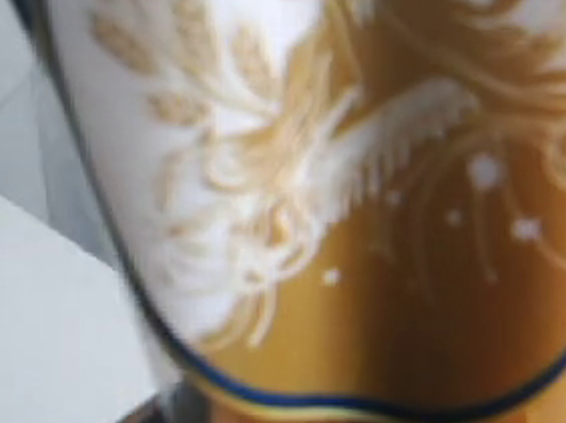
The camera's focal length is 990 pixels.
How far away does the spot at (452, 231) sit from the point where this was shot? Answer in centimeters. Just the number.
7

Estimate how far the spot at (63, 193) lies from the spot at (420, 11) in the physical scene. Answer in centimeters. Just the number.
109

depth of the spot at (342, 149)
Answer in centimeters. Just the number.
7

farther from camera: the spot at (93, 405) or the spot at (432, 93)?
spot at (93, 405)

